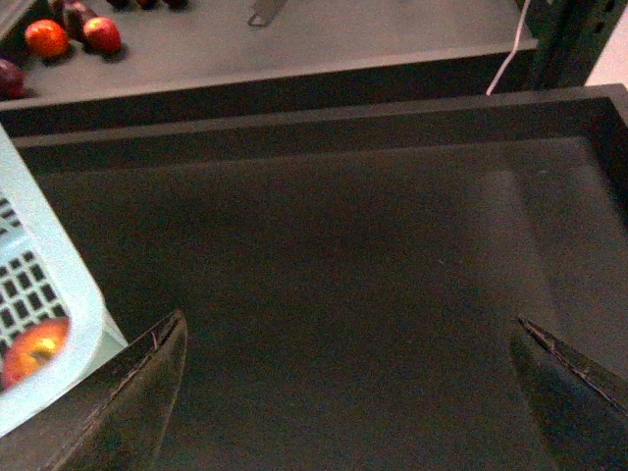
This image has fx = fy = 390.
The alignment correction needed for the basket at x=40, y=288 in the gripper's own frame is 28.2cm to the left and 16.6cm down.
